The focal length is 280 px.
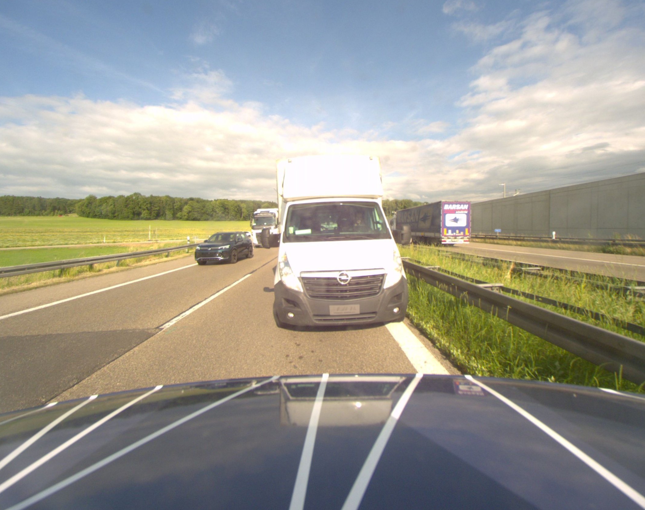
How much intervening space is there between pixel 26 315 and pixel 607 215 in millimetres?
36015

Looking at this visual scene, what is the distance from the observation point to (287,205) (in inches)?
193

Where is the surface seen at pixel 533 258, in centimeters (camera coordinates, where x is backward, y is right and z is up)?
(-1535, 1181, -16)

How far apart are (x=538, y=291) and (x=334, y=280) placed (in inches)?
169

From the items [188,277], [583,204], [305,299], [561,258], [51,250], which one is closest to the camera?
[305,299]

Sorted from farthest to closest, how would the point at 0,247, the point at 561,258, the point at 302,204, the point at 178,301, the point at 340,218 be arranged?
1. the point at 0,247
2. the point at 561,258
3. the point at 178,301
4. the point at 340,218
5. the point at 302,204

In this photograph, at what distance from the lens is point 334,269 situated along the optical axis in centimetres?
379

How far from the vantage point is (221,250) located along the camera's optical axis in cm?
1339

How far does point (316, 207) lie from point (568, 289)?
4.44m

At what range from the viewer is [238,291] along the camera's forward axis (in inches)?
316

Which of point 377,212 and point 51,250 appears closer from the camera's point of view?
point 377,212

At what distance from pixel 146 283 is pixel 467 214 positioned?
20.6m

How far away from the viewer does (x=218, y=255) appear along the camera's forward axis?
1338 cm

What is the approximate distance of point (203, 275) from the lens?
37.0ft

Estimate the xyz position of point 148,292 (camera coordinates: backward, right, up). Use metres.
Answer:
(-8.43, -5.16, -1.08)

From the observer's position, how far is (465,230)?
2075 centimetres

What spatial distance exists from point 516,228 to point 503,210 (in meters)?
3.54

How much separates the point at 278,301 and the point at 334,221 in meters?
2.55

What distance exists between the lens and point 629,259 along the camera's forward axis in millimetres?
14563

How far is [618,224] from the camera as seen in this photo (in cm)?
2271

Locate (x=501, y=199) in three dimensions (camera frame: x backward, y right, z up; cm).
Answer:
(-3741, 2462, 769)

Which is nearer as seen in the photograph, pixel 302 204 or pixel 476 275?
pixel 302 204

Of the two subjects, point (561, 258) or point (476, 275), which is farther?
point (561, 258)
